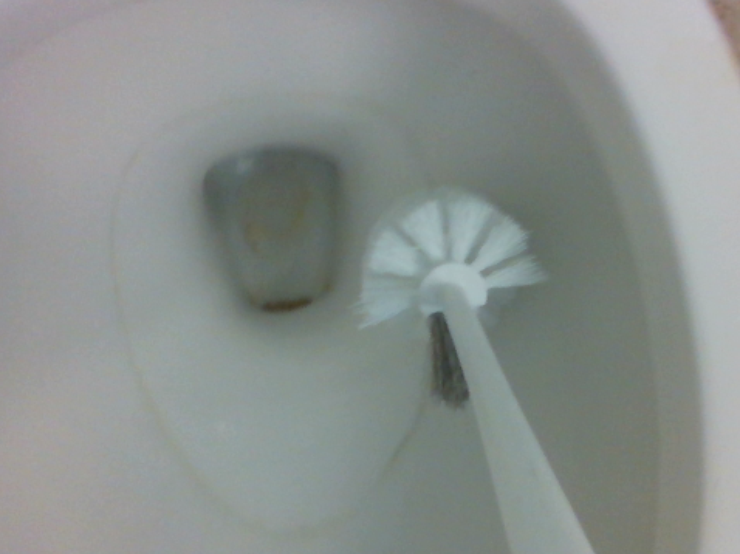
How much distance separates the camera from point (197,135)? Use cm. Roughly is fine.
Around 48 centimeters

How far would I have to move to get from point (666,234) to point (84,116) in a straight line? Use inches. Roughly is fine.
Around 9 inches

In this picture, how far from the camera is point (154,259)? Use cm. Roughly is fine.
Around 49 centimeters

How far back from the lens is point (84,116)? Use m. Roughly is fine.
Around 0.40 meters

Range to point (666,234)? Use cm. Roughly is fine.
Around 33 centimeters

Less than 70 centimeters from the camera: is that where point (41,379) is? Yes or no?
Yes

